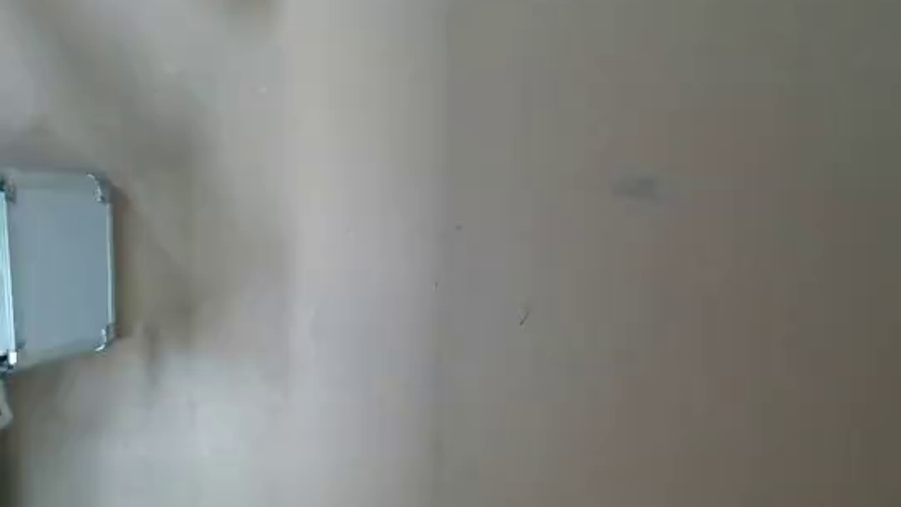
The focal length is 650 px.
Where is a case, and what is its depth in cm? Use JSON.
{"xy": [57, 248], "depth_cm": 53.1}
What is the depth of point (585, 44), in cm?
54.4
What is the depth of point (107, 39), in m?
0.575
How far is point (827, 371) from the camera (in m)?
0.571
